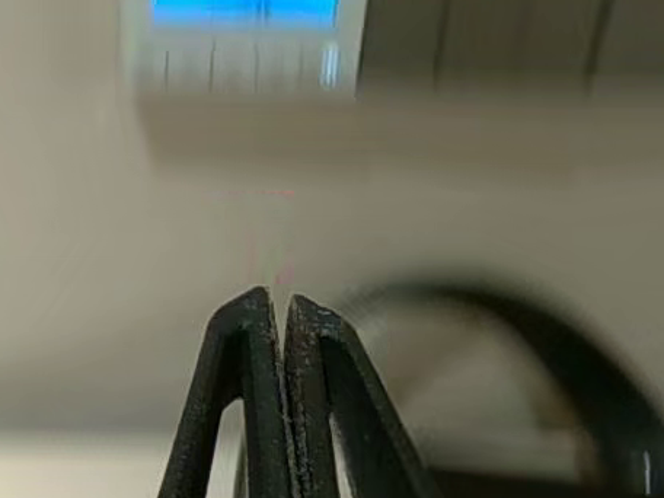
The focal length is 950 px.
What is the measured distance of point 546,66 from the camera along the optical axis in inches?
14.53

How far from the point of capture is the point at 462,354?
450 millimetres

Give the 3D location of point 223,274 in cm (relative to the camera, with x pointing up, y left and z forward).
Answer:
(-1.1, 4.8, 41.4)

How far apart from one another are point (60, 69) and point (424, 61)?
0.136 metres

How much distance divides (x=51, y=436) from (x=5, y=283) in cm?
9.0

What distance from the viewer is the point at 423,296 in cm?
42.8

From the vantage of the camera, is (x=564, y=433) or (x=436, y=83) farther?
(x=564, y=433)

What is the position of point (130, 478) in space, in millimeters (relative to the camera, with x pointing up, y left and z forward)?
(-100, 88, 401)

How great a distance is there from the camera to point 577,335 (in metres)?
0.430

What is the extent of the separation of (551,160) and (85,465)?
0.236m

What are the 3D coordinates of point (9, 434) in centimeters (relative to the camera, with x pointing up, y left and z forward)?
(-9.1, 15.9, 44.6)

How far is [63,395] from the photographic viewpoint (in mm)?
438

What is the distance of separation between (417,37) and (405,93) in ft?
0.070

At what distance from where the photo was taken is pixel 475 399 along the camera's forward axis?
0.465 m

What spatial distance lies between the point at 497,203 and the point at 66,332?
19.7cm

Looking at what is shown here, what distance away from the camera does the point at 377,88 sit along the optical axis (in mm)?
364

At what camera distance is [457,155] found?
400 mm

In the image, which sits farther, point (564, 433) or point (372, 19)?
point (564, 433)

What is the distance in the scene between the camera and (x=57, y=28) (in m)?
0.352

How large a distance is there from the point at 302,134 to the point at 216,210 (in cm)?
4.8

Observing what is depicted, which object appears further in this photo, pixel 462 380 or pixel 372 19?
pixel 462 380
